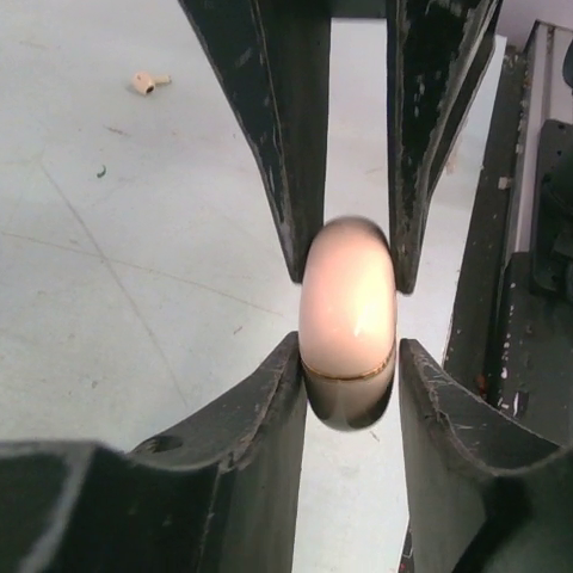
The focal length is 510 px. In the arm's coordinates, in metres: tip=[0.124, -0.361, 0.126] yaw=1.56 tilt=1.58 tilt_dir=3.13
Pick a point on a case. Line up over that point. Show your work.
Case: at (347, 310)
Going straight down, the gripper lands at: (353, 348)
Offset right in the image ≈ -0.005 m
Offset up in the image ≈ -0.013 m (measured in the arm's xy plane; from this camera angle, the point appears above the landing spot)
Image right, in the arm's axes = (cos(yaw), sin(yaw)) = (cos(1.56), sin(1.56)) = (0.011, 1.000)
Image up, in the arm's axes = (-sin(yaw), cos(yaw)) = (-1.000, 0.011)
Move = offset right × image right + offset up × image up = -0.005 × (0.011, 1.000) + (-0.013) × (-1.000, 0.011) = (0.013, -0.005) m
Target = tip + move = (0.124, -0.361) + (0.013, -0.005) = (0.137, -0.366) m
Length of the move = √(0.013² + (-0.005)²) = 0.014 m
Lined up to begin with (within 0.02 m)? 0.014 < 0.02, so yes
